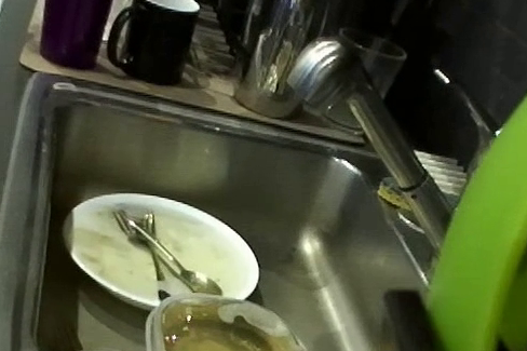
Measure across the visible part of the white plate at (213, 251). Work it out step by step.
Actual span ≈ 21.0 cm
Edge pixels: (69, 251), (252, 251)
Span in pixels = 252 − 69 = 183 px
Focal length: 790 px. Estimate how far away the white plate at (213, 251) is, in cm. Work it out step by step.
Depth = focal length × actual span ÷ span in pixels = 790 × 21.0 ÷ 183 = 90.7 cm
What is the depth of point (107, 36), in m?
0.973
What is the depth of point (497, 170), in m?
0.147
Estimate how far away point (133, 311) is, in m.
0.807
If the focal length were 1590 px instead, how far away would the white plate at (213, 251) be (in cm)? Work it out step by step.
Depth = focal length × actual span ÷ span in pixels = 1590 × 21.0 ÷ 183 = 182.5 cm
